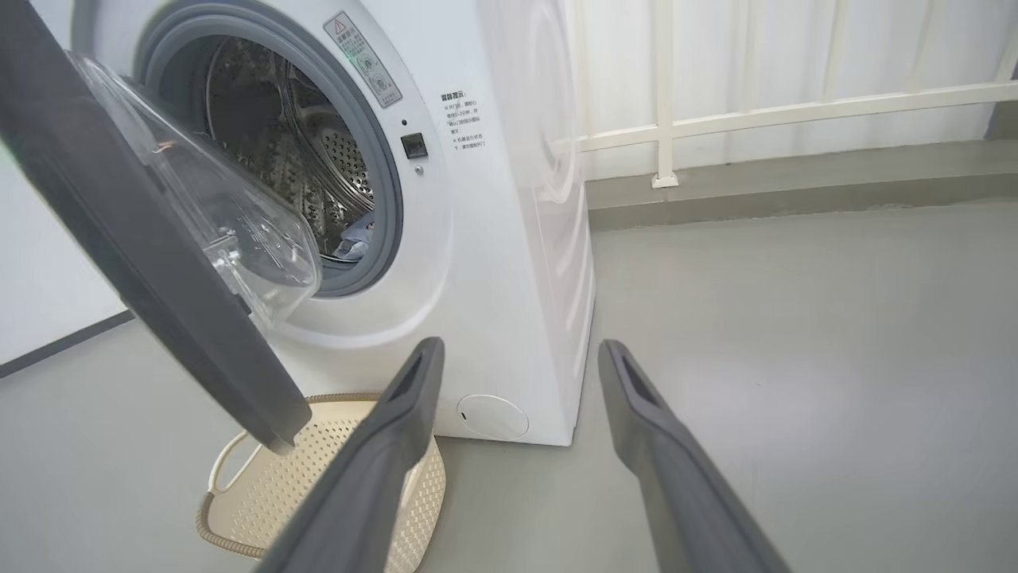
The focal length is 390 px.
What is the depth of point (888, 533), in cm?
37.3
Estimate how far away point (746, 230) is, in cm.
93.5
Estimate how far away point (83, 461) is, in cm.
78.1
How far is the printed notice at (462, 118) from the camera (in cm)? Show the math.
True size ≈ 4.5 cm
Edges: (457, 91), (468, 148)
Size in the image = √((468 - 457)² + (148 - 91)²) = 58 px
Depth = focal length × true size / size in the image = 390 × 4.5 / 58 = 30.3 cm
